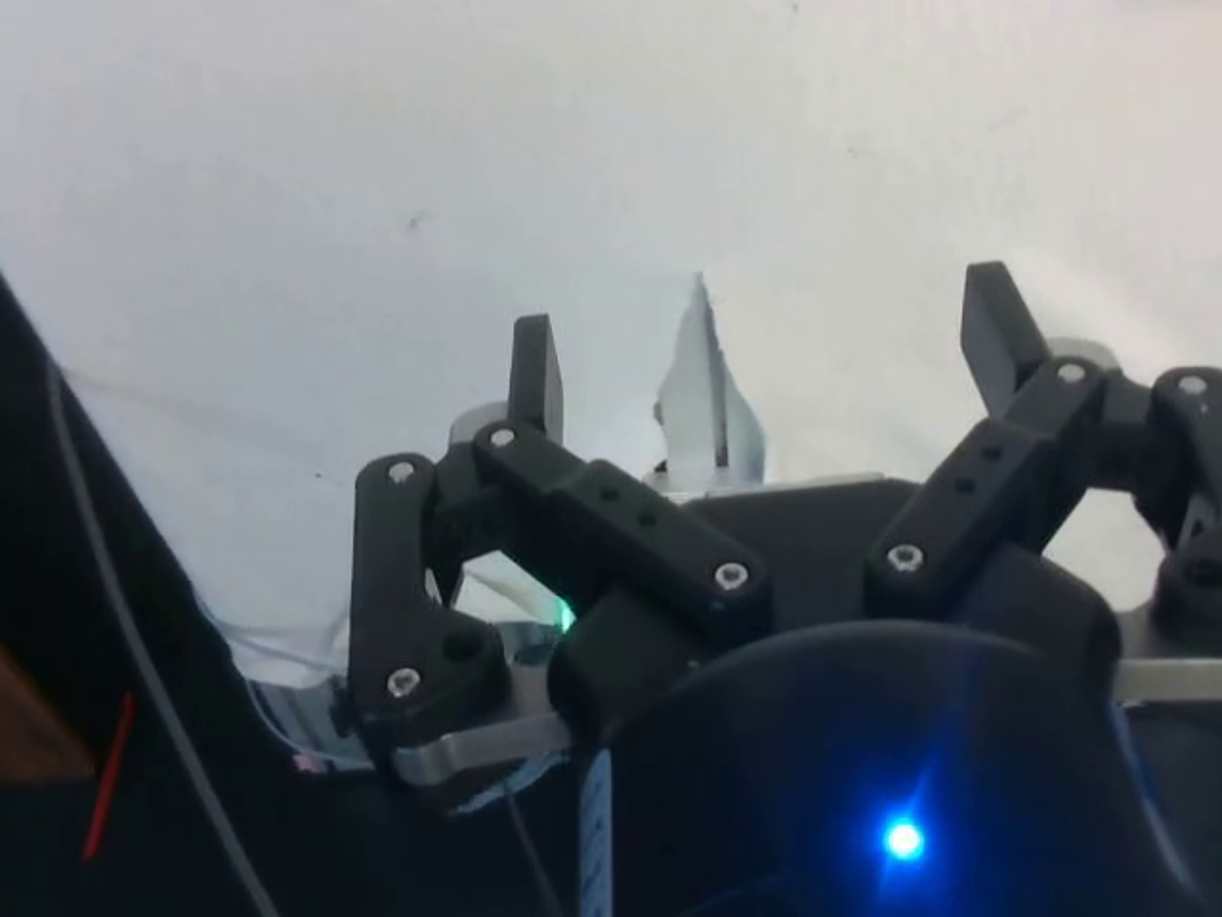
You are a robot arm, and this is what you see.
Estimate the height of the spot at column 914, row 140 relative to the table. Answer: ~0 inches.
